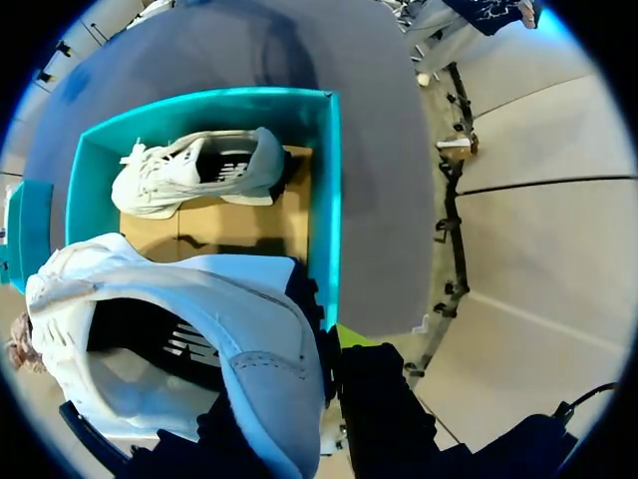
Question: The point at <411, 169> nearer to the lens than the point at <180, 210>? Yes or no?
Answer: no

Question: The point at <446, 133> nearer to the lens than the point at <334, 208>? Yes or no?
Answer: no

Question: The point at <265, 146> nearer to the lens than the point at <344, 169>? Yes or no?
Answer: yes

